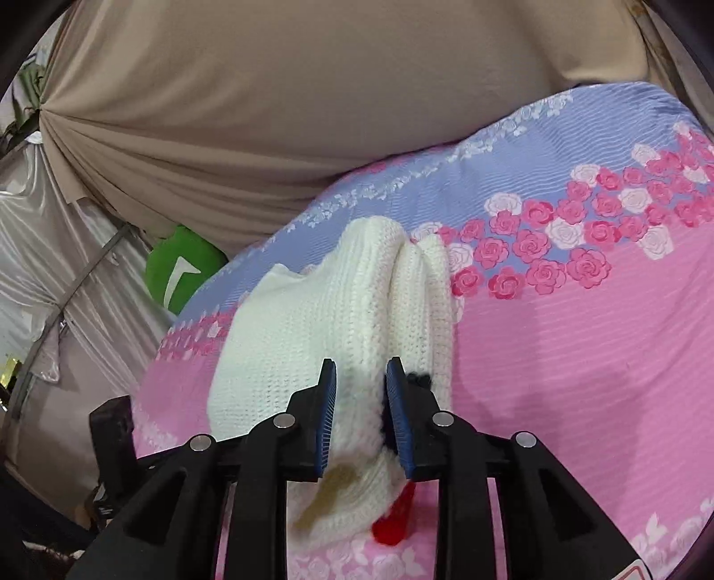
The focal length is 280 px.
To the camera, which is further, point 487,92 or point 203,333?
point 203,333

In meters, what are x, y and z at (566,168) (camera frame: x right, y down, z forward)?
(0.217, -0.137, 0.201)

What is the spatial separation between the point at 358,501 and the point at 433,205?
30.9cm

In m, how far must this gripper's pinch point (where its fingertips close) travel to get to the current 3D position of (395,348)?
0.039

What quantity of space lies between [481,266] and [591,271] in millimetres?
97

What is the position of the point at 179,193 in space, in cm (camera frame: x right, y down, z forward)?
(-52.0, -30.7, 63.6)

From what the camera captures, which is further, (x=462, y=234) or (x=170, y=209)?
(x=170, y=209)

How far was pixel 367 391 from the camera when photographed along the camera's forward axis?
0.443ft

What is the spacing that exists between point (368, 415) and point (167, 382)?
654mm

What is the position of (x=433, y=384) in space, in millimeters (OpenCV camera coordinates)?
(45, 51, 156)

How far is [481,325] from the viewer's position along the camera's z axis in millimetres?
188

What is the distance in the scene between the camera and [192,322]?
0.657m

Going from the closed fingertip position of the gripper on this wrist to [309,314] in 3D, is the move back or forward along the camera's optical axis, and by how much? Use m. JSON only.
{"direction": "forward", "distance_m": 0.070}

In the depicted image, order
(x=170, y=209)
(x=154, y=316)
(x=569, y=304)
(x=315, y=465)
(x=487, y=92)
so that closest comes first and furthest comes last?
(x=315, y=465)
(x=569, y=304)
(x=487, y=92)
(x=170, y=209)
(x=154, y=316)

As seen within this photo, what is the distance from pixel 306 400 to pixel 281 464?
30mm

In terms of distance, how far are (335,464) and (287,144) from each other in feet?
1.714

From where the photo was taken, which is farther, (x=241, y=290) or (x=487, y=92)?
(x=241, y=290)

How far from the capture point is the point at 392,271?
0.651ft

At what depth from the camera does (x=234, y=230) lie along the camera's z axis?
75.2 cm

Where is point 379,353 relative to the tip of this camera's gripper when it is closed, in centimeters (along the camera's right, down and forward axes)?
(1.0, -0.7, 1.9)

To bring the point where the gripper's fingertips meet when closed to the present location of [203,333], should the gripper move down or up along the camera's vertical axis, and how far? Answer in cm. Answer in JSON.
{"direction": "down", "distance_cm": 4.1}

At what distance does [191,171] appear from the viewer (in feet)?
1.854

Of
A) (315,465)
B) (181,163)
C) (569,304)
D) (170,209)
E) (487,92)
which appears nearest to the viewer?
(315,465)

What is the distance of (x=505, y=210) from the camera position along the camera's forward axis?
23.0 centimetres

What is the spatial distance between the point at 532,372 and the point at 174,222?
1.025 m

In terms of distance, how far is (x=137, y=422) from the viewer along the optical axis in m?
0.562

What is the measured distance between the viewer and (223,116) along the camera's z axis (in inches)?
15.52
